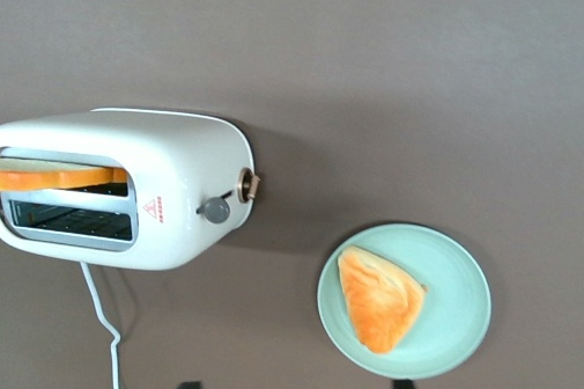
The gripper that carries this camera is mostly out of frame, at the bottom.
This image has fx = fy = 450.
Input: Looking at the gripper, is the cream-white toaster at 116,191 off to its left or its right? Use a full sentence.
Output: Relative to the gripper, the cream-white toaster at 116,191 is on the left.
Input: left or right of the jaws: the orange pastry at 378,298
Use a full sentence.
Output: With the gripper as reference, the orange pastry at 378,298 sits to the right.
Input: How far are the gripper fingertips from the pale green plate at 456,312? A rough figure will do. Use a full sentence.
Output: The separation between the fingertips and the pale green plate at 456,312 measures 40 cm.
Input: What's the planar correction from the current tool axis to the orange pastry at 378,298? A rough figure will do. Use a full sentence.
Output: In the gripper's frame, pointing the fingers straight at the orange pastry at 378,298 calls for a shift of 6 cm right and 6 cm down.
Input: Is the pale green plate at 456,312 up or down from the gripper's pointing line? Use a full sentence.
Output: To aim directly at the pale green plate at 456,312, the end effector must shift, in its own frame, down.
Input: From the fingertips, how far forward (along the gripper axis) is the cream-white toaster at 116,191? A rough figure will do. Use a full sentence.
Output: Looking down the gripper's axis, the fingertips are behind the cream-white toaster at 116,191 by 26 cm.
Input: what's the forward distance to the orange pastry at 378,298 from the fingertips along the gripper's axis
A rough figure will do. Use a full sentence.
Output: Counting only the direction the gripper points, the orange pastry at 378,298 is ahead of the jaw tips by 33 cm.
